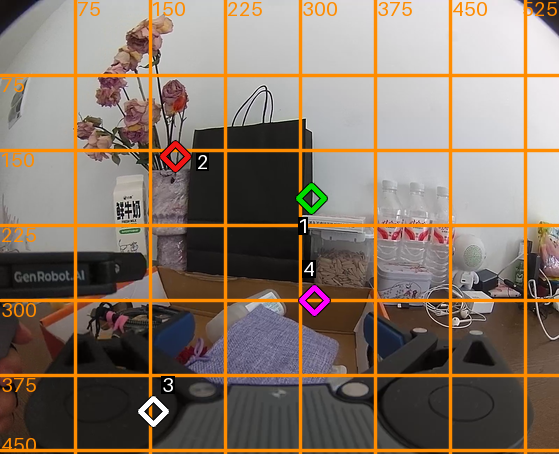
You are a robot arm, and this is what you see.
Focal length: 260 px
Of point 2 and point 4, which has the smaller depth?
point 4
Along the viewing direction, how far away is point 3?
4.4 centimeters
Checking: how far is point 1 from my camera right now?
50.0 centimeters
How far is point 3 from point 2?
66.7 centimeters
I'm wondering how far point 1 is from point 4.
23.6 centimeters
